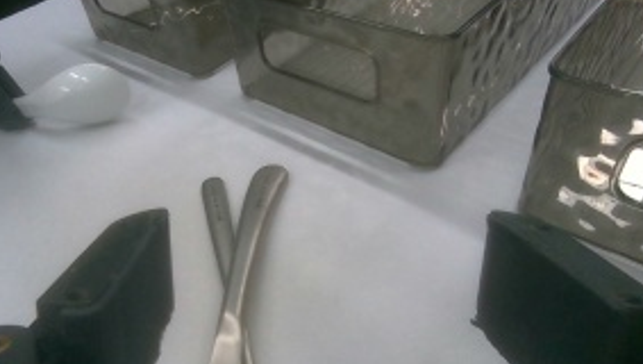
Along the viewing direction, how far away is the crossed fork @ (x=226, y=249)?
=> Estimated at 9.3in.
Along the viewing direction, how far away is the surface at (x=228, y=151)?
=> Estimated at 11.7in.
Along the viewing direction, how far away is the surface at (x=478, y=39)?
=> Estimated at 9.5in.
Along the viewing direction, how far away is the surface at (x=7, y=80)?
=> Estimated at 12.7in.
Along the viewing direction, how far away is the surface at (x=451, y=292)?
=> Estimated at 8.4in.
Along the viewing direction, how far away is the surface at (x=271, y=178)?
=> Estimated at 10.6in.
